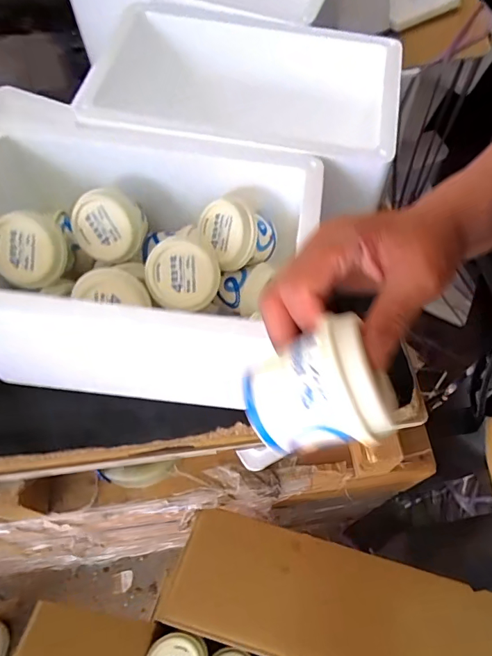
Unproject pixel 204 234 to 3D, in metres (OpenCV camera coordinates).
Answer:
(-0.041, -0.090, 0.486)

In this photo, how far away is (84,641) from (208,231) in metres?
0.459

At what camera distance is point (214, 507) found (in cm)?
56.8

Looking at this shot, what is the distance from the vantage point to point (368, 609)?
0.508 metres

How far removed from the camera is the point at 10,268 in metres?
0.457

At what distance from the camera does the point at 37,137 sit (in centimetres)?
48.8

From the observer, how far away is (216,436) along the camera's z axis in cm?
47.5

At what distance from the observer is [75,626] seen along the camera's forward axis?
1.382ft

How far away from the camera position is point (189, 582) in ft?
1.678

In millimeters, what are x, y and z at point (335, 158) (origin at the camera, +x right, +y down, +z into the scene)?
(94, -162, 466)

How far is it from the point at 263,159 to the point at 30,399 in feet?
1.187

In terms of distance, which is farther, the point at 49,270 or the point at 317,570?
the point at 317,570

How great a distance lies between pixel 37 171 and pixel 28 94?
0.956ft

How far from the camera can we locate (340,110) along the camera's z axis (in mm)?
626

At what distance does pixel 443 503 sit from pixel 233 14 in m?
1.233

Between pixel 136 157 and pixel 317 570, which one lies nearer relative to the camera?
pixel 136 157

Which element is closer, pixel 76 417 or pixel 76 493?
pixel 76 417

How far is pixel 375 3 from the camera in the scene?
100.1 cm

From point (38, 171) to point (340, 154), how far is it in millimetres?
321

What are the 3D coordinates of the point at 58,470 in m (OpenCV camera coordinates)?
(-0.209, 0.167, 0.484)

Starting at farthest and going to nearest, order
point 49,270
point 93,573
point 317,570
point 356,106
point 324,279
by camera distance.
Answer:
point 93,573
point 356,106
point 317,570
point 49,270
point 324,279

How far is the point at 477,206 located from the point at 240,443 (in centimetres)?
33.9

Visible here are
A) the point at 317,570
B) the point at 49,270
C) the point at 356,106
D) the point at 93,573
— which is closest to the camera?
the point at 49,270
